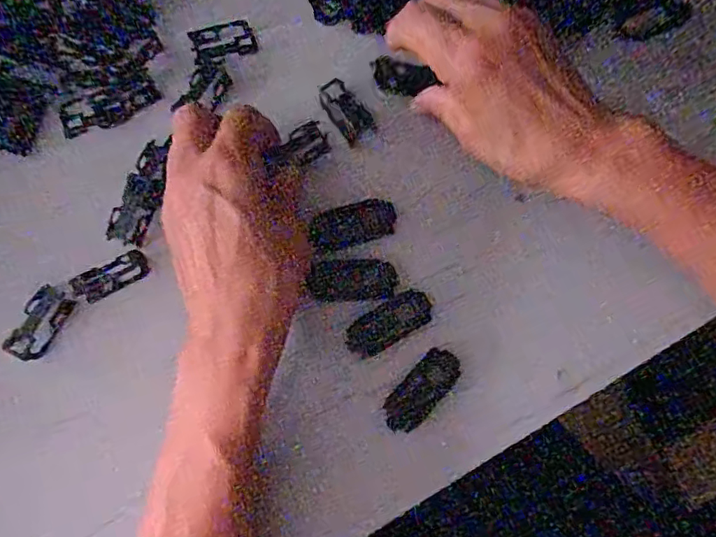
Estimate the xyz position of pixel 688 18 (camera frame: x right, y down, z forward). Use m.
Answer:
(0.217, -0.164, 0.364)

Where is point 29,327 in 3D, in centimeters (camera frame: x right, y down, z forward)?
(-17.9, 3.2, 30.2)

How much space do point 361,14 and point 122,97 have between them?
160mm

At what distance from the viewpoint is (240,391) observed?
0.805 ft

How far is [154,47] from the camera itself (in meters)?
0.35

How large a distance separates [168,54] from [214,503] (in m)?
0.27

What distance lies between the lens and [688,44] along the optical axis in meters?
0.36

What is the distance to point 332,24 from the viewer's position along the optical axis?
0.36 meters

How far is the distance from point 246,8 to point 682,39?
0.938 feet

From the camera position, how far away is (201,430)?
24.8 cm

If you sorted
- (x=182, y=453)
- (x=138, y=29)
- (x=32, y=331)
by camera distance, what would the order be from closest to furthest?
(x=182, y=453), (x=32, y=331), (x=138, y=29)

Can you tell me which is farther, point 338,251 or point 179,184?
point 338,251

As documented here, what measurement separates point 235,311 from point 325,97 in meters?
0.15

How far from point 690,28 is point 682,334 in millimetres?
202

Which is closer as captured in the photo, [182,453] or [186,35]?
[182,453]

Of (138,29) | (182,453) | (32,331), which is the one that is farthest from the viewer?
(138,29)

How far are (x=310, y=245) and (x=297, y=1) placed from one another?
16.7 centimetres

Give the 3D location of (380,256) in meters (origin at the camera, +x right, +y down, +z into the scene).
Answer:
(0.013, -0.007, 0.319)

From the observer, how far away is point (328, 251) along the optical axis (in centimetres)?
31.4

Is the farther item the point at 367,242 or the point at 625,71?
the point at 625,71

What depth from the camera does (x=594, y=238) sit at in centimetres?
34.1

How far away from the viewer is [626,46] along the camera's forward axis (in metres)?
0.37

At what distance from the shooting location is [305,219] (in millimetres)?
312
